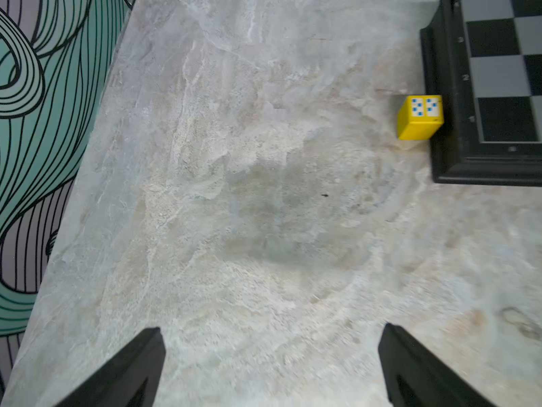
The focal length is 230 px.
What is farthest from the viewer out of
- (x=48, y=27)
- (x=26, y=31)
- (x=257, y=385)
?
(x=48, y=27)

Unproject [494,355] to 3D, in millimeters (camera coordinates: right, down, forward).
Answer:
(178, 113, 179)

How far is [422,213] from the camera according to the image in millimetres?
216

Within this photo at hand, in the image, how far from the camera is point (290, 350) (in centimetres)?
20.3

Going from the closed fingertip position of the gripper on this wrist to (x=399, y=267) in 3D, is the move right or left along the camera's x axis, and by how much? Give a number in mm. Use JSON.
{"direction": "right", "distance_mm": 117}

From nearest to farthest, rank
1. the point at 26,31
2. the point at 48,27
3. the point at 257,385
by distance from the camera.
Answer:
the point at 257,385, the point at 26,31, the point at 48,27

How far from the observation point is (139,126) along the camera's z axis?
30.2 cm

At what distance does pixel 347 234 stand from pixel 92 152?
335 millimetres

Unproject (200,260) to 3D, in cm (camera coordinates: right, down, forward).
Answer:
(-7.6, 5.8, 24.3)

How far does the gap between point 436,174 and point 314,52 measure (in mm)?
196

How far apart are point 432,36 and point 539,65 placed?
102 mm

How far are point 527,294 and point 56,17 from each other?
594 mm

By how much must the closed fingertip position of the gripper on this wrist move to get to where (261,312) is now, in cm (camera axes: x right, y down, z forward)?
(-0.9, 4.5, 12.2)

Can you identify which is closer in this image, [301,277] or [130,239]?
[301,277]

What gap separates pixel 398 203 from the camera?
0.729 feet

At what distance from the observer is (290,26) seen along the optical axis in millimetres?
307

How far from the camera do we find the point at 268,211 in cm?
24.2

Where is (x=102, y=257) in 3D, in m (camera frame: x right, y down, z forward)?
(-0.195, 0.059, 0.262)

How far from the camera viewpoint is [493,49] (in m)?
0.208

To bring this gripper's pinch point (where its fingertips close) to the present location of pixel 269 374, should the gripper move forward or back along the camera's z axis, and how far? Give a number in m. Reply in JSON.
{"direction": "forward", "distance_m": 0.106}

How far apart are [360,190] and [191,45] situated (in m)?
0.299

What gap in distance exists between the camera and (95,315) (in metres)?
0.246

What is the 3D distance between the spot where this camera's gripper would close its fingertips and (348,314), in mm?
135

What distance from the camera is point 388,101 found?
0.834 feet

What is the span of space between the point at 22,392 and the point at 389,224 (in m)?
0.410

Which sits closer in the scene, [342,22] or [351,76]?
[351,76]
